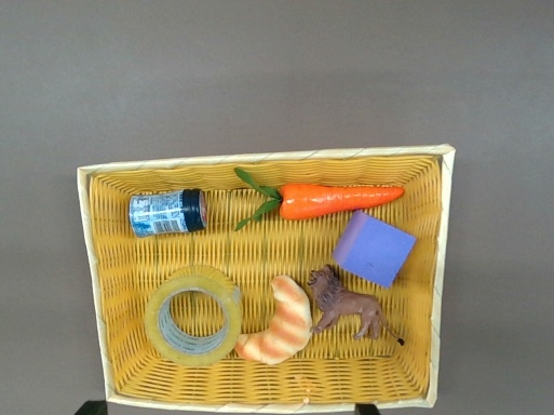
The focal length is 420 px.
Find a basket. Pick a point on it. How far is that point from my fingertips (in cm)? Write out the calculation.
Where the fingertips would meet: pixel (235, 413), depth ≈ 16.4 cm
Basket: pixel (340, 372), depth ≈ 51.5 cm
Forward = object depth - fingertip depth = 51.5 - 16.4 = 35.1 cm
Right of the fingertips ≈ 10.7 cm
Down from the fingertips ≈ 7.7 cm
Straight-line distance = √(forward² + right² + down²) = √(35.1² + 10.7² + 7.7²) = 37.5 cm
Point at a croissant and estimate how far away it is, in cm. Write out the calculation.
Pixel: (278, 343)
Edge pixels: (260, 361), (302, 290)
Size in pixels = √((302 - 260)² + (361 - 290)²) = 82 px
Real size ≈ 10.1 cm
Distance = focal length · real size / size in pixels = 420 · 10.1 / 82 = 51.7 cm
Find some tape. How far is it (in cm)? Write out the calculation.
Pixel: (187, 350)
Edge pixels: (146, 316), (241, 316)
Size in pixels = 241 - 146 = 95 px
Real size ≈ 10.6 cm
Distance = focal length · real size / size in pixels = 420 · 10.6 / 95 = 46.9 cm
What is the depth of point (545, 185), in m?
0.48
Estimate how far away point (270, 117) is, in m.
0.48
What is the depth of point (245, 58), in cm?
46.7
